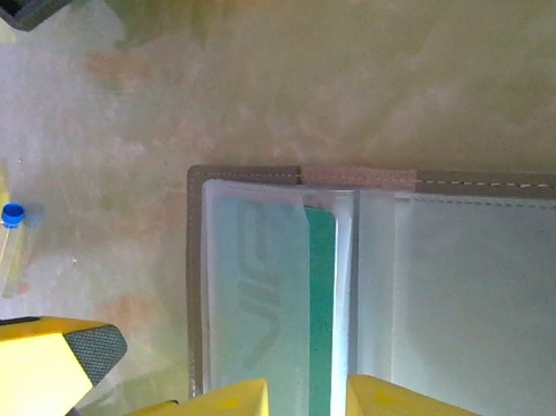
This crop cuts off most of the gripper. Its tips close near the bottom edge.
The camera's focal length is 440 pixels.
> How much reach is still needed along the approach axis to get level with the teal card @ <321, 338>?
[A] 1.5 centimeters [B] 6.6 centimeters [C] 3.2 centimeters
C
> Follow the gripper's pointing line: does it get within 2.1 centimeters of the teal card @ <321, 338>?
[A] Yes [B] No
A
